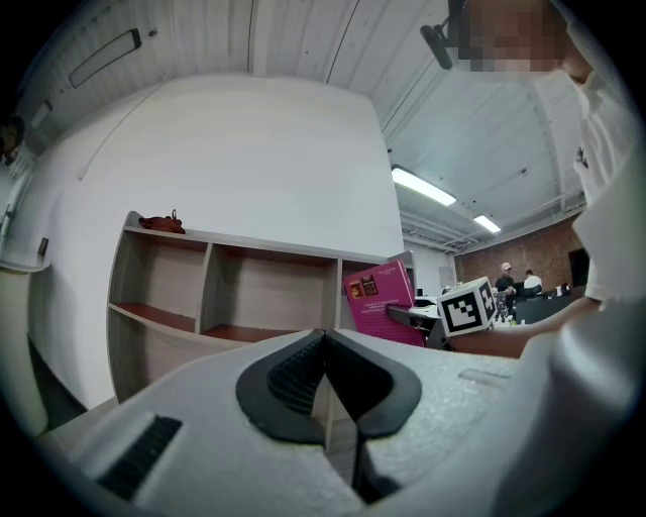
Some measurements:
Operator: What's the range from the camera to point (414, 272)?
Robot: Roughly 17.0 inches.
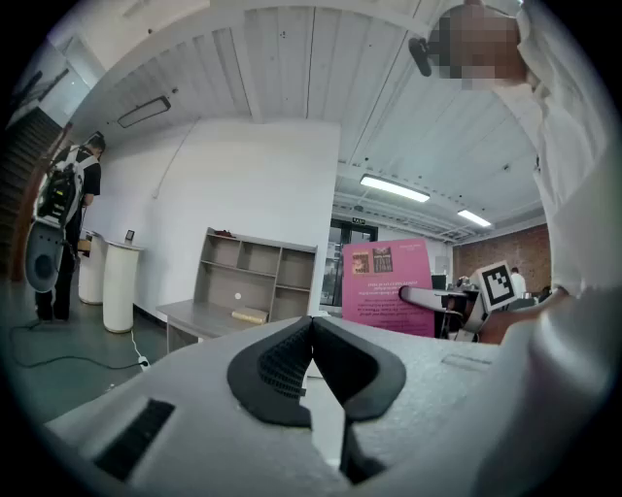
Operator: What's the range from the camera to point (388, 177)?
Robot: Roughly 90.7 inches.
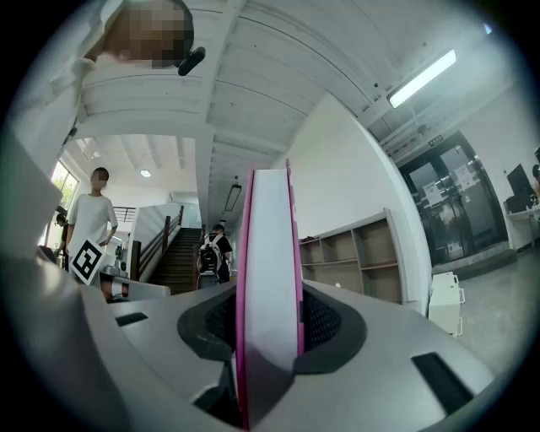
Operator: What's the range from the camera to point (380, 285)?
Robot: Roughly 25.7 inches.
